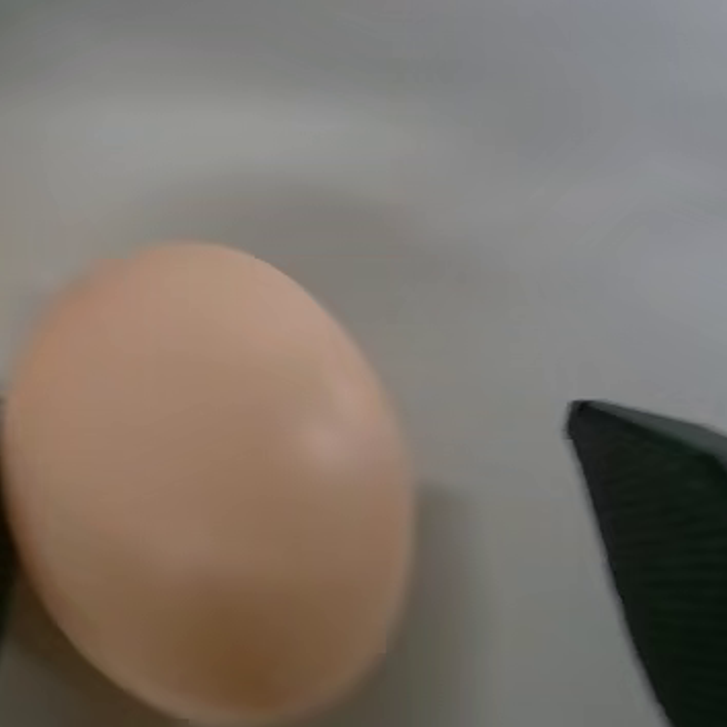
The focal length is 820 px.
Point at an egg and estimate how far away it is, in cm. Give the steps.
Position in the image: (206, 461)
Edge pixels: (131, 257), (285, 719)
Apparent size = √((285 − 131)² + (719 − 257)²) = 487 px
True size ≈ 5.0 cm
Depth = focal length × true size / apparent size = 820 × 5.0 / 487 = 8.4 cm
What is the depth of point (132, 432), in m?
0.08
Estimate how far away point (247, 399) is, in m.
0.08
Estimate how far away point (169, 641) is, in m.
0.07
